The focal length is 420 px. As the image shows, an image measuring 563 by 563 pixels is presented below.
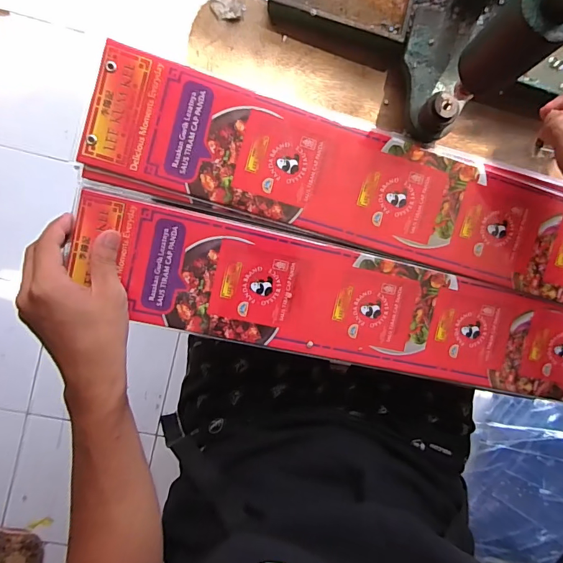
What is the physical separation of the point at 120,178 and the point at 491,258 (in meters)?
0.366

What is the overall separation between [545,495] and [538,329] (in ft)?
3.367

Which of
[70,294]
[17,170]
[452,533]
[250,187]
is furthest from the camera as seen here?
[17,170]

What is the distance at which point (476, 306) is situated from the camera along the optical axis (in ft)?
1.383

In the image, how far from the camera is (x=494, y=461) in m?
1.160

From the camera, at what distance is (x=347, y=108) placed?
42.1cm

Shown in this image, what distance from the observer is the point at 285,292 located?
40.8 centimetres

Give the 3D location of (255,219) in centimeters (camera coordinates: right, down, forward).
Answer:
(-2.4, -5.8, 39.9)

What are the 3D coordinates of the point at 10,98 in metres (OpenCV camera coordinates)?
(-0.703, -0.477, 1.163)

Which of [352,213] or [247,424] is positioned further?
[247,424]

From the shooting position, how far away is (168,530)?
47.7 cm

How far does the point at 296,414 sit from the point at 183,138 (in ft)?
1.056

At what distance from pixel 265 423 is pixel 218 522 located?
110 mm

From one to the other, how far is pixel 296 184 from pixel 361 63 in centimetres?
14.7

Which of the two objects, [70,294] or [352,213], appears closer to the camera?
[70,294]

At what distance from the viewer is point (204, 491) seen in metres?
0.468

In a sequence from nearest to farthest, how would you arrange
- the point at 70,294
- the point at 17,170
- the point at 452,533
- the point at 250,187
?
the point at 70,294
the point at 250,187
the point at 452,533
the point at 17,170

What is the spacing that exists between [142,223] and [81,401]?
0.161 m

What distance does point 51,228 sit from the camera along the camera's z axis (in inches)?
14.81

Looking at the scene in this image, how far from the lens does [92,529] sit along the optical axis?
0.377 metres

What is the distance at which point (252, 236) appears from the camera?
0.400 meters

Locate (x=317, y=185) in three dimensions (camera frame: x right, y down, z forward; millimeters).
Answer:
(36, -91, 398)

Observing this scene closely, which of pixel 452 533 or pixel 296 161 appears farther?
pixel 452 533
